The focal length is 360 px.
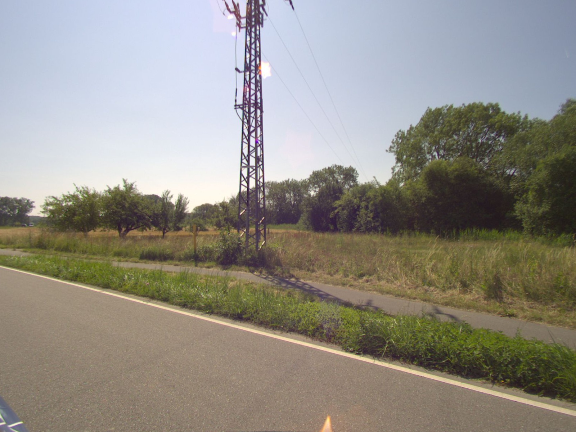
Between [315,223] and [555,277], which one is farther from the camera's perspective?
[315,223]

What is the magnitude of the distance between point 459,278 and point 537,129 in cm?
3429

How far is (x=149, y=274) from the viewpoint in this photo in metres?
12.5

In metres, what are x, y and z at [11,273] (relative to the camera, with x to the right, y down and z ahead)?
(-9.17, 1.84, 11.47)

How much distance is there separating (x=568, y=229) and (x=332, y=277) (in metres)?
24.8

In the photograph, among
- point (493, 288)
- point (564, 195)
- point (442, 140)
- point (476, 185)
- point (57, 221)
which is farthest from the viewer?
point (442, 140)

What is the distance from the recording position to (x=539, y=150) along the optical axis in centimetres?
3282

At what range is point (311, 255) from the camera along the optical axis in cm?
1400

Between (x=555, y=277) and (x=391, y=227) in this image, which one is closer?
(x=555, y=277)

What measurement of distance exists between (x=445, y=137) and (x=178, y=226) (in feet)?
113

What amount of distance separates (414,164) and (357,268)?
1566 inches

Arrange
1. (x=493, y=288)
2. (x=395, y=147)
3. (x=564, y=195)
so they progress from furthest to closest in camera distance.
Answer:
(x=395, y=147) > (x=564, y=195) > (x=493, y=288)

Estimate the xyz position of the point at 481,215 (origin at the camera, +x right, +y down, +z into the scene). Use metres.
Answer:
(18.48, -0.06, 35.32)

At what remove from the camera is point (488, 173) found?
42161 millimetres

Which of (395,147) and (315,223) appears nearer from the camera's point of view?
(315,223)

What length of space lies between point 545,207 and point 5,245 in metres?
43.5

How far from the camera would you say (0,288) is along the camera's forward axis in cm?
833

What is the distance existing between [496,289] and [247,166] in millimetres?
10921

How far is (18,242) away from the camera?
30.2 m

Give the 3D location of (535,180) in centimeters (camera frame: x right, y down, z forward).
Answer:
(1934, -266, 2912)

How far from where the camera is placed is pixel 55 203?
106ft

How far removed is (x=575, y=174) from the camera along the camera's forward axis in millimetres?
27750

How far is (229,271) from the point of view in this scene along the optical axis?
14.6 m
